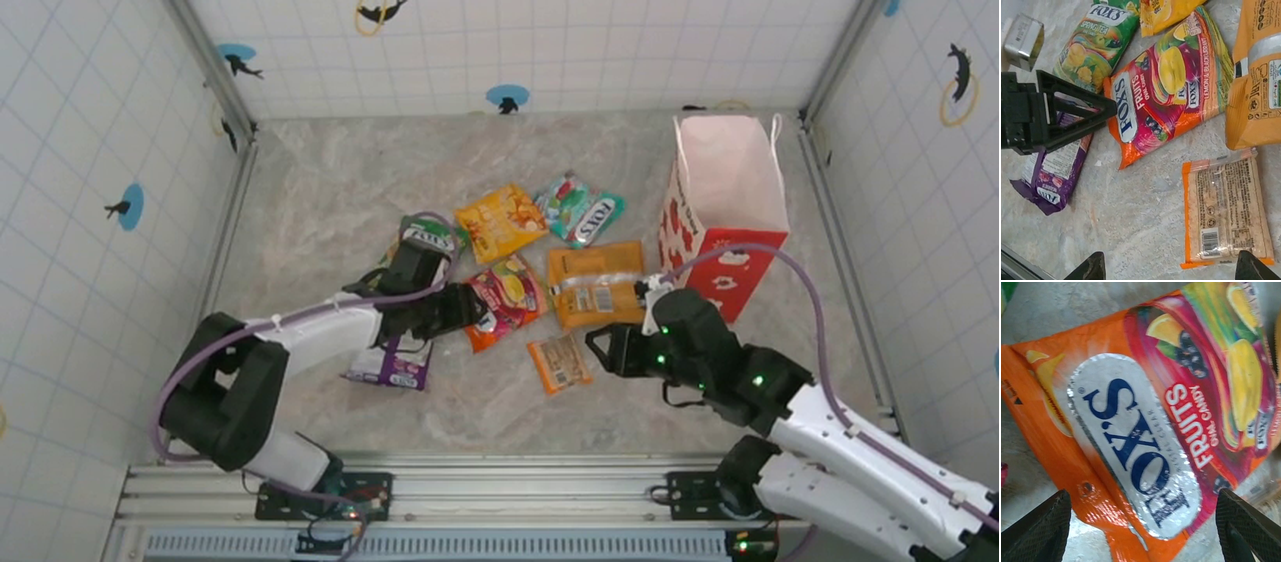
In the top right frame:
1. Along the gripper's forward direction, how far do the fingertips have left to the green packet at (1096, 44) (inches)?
13.1
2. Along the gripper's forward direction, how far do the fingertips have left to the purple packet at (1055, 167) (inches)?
10.2
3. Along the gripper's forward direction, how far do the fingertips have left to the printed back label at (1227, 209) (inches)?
4.7
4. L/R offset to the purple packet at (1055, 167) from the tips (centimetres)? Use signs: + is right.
-15.5
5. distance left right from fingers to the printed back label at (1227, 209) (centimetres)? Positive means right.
4.8
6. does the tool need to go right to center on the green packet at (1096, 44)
nope
